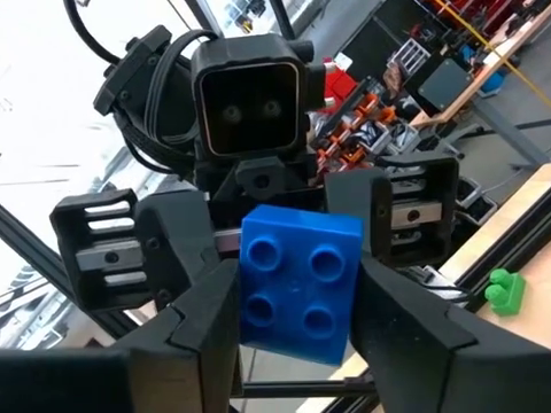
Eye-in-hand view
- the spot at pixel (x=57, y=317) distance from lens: 4.77 metres
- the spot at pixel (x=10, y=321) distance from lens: 4.36 metres
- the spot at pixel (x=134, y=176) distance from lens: 4.52 metres
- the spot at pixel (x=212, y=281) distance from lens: 0.09 metres
